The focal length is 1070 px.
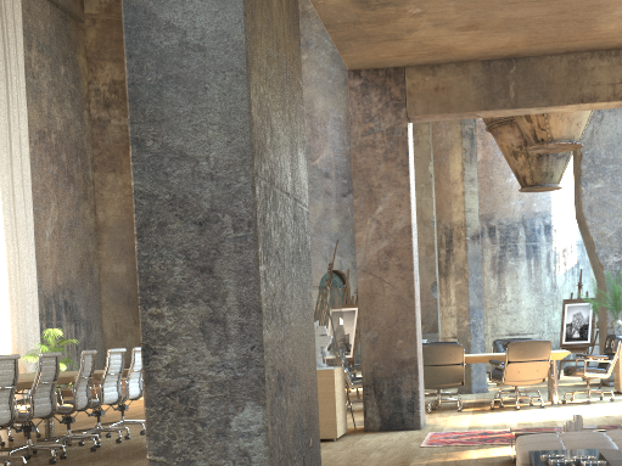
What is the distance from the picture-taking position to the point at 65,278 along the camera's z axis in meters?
24.2

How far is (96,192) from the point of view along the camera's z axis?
2650 centimetres

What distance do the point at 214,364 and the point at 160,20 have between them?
1223 mm

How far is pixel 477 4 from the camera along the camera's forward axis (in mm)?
9531

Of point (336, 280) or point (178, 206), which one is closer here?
point (178, 206)

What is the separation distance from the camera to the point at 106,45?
88.6ft

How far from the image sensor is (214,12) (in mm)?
3892

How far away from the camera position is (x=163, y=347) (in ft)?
12.5

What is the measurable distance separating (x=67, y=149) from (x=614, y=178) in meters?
12.9

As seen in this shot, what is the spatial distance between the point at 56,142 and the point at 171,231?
21308 mm

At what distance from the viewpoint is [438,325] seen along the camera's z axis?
59.6 ft

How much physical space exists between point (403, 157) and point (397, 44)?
4.25ft

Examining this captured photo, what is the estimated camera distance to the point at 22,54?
2275cm

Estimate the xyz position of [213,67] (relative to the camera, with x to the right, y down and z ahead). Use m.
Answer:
(-0.34, -0.57, 3.88)

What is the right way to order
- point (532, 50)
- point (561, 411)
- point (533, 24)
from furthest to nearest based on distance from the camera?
point (561, 411) → point (532, 50) → point (533, 24)

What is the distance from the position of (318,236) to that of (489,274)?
4.19 m

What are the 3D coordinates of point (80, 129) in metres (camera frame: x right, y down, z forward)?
(-5.37, -2.36, 25.97)

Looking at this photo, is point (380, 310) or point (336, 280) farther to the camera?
point (336, 280)

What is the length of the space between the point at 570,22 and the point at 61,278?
53.1 feet

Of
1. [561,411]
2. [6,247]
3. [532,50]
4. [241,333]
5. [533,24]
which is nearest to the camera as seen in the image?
[241,333]

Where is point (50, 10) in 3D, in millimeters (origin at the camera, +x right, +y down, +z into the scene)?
(-5716, -4827, 24836)

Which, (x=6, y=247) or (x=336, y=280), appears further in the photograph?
(x=336, y=280)

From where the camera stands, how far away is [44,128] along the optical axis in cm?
2387
